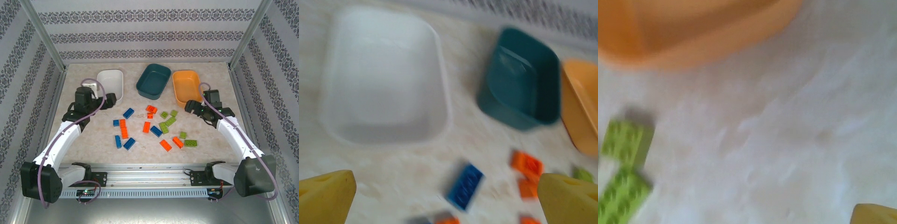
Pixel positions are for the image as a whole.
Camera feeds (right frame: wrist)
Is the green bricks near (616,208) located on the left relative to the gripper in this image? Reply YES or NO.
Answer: YES.
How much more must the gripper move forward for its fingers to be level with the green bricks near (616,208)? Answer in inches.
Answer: 4.1
